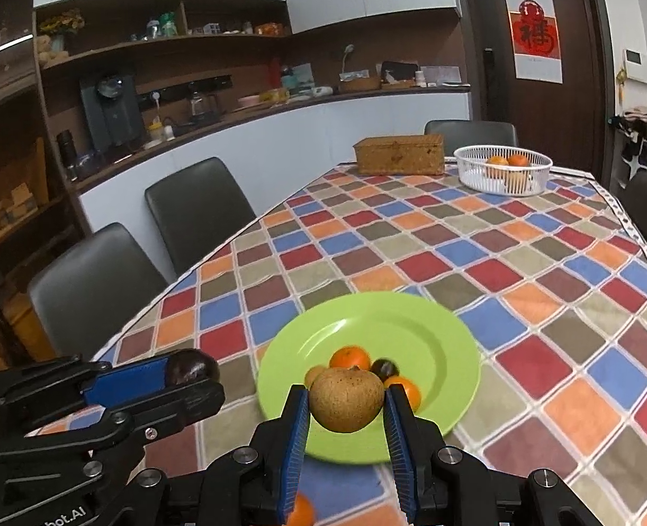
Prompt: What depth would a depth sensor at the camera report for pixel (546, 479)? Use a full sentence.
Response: Pixel (546, 479) is at a depth of 0.051 metres.

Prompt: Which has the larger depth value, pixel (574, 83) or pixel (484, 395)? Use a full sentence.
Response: Checking pixel (574, 83) against pixel (484, 395), the farther from the camera turns out to be pixel (574, 83).

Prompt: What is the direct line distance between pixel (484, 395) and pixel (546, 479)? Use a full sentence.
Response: A straight line from pixel (484, 395) to pixel (546, 479) would be 0.237 metres long.

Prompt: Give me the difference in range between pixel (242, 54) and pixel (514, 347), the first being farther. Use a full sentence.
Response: Pixel (242, 54) is farther from the camera than pixel (514, 347) by 1.505 metres.

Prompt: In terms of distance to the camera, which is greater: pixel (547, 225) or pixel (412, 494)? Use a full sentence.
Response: Between pixel (547, 225) and pixel (412, 494), the more distant from the lens is pixel (547, 225).

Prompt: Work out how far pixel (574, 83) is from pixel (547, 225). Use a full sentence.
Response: From pixel (574, 83) to pixel (547, 225) it is 1.912 metres.

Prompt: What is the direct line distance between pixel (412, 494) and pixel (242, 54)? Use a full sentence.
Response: Measured point to point, pixel (412, 494) and pixel (242, 54) are 2.339 metres apart.

